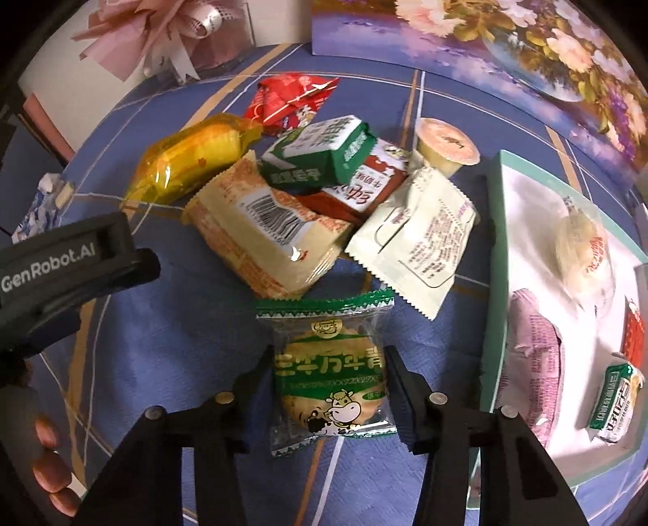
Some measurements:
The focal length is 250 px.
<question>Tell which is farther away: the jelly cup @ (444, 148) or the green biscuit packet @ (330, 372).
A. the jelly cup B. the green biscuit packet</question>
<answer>A. the jelly cup</answer>
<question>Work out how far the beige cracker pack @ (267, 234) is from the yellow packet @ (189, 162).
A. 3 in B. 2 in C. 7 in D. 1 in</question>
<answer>A. 3 in</answer>
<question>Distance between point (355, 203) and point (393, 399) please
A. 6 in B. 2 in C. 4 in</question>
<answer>C. 4 in</answer>
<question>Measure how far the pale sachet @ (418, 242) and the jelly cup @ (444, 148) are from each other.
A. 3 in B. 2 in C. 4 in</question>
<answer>A. 3 in</answer>
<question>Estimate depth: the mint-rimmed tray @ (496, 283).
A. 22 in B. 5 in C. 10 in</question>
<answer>B. 5 in</answer>
